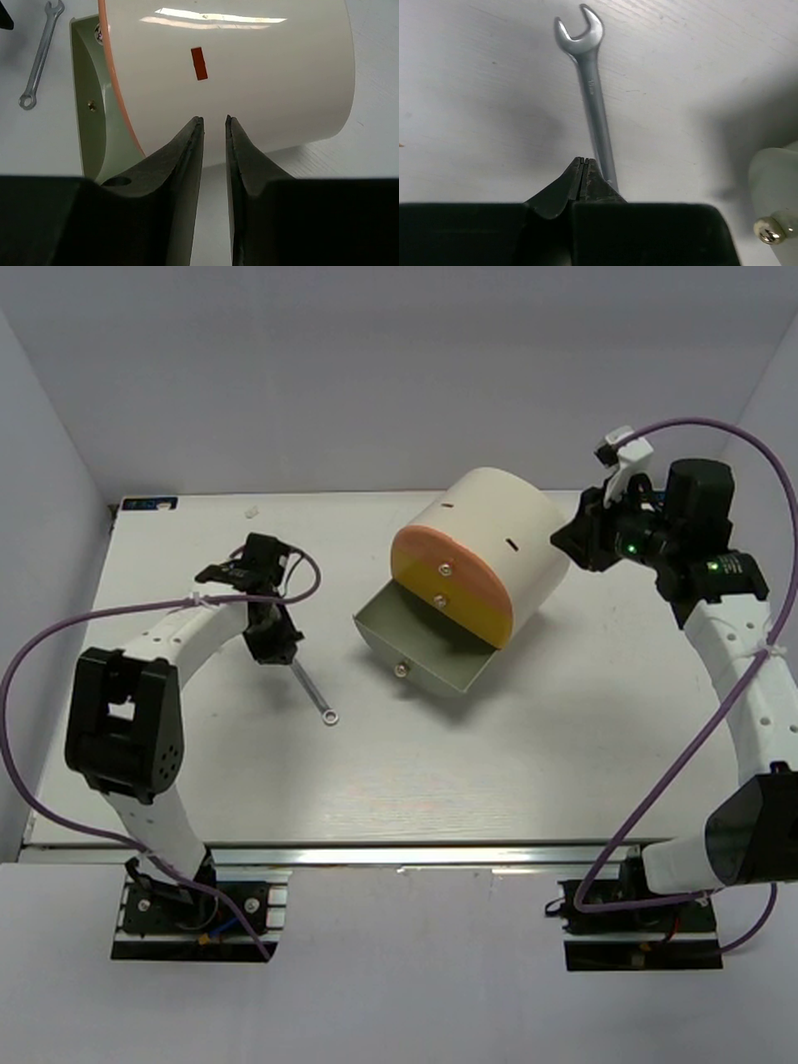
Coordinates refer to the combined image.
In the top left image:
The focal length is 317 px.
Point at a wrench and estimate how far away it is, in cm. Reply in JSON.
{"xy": [40, 55], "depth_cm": 50.4}
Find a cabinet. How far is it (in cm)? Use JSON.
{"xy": [235, 28], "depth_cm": 21.5}
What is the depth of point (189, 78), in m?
0.216
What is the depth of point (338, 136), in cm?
42.4
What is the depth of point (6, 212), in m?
0.032
